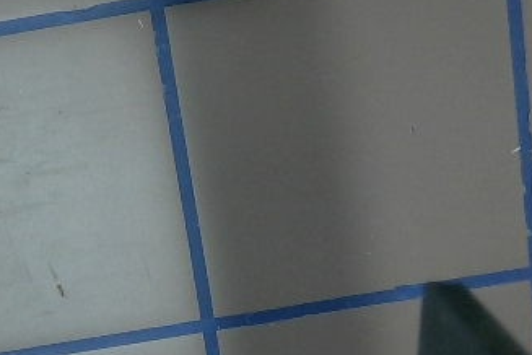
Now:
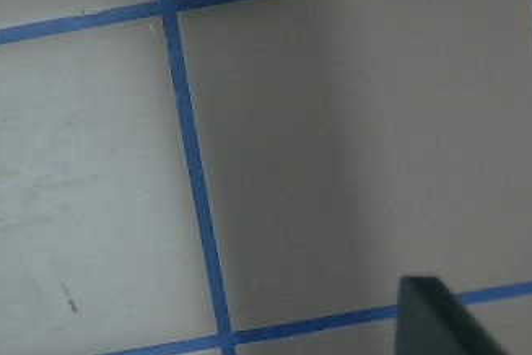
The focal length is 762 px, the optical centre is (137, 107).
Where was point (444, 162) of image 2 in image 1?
[420, 154]
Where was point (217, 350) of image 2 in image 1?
[199, 336]
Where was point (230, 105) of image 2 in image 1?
[214, 97]
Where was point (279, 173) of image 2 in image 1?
[260, 163]
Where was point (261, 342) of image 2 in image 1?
[242, 328]
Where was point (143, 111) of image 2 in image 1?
[131, 102]
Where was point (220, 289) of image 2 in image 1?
[204, 275]
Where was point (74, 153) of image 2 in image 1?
[64, 143]
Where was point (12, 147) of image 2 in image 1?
[4, 136]
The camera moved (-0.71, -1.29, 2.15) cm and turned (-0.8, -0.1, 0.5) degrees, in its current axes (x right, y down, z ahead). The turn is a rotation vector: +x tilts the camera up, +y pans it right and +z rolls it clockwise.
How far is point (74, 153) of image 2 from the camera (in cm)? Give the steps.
Same point in image 1: (64, 143)
Lens distortion: small
Corrected for the turn = (64, 143) rotated by (0.8, 0.1, -0.5) degrees = (66, 133)
Parallax in y = 133 - 153 = -20 px
Pixels from centre = 133 - 107 = 26 px
Depth = (focal length · move down - pixels from centre · move ahead) / parallax = (762 · (-1.29) - 26 · 2.15) / (-20) = (-982.98 - 55.9) / (-20) = -1038.88 / (-20) = 51.9 cm
